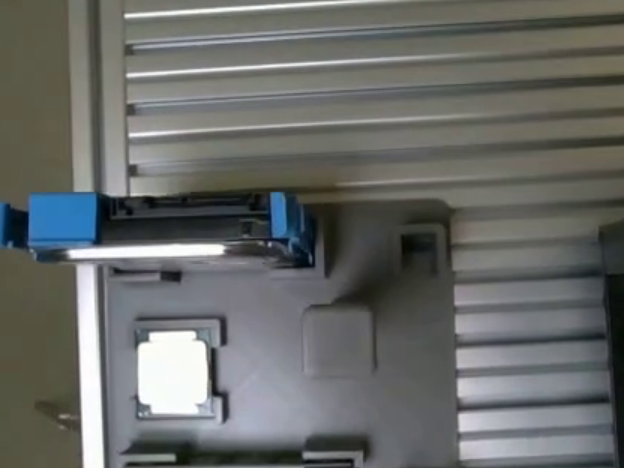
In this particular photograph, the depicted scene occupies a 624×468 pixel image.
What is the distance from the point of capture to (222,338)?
0.362m

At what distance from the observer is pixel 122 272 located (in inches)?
13.38

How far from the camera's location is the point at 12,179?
50.87 inches

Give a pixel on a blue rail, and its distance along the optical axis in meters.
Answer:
[66,224], 0.223 meters

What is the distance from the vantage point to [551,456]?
35.6cm

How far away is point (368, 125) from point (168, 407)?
21.5cm

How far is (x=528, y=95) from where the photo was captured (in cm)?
37.8

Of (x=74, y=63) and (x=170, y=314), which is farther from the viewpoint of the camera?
(x=74, y=63)

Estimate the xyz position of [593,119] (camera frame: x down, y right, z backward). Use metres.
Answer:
(-0.073, 0.180, -0.374)

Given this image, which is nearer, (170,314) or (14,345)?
(170,314)

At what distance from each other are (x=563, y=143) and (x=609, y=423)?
0.588ft

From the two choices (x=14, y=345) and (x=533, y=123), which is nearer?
(x=533, y=123)

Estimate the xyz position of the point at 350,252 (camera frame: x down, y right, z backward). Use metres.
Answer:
(0.012, 0.024, -0.369)

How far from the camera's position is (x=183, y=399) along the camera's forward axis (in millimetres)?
350

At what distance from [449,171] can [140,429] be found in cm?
25.2

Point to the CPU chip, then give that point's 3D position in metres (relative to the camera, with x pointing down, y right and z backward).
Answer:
[173, 371], at (0.082, -0.083, -0.352)

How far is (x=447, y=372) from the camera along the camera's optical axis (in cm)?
35.8

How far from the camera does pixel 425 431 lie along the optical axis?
355mm

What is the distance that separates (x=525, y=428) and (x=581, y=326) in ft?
0.239
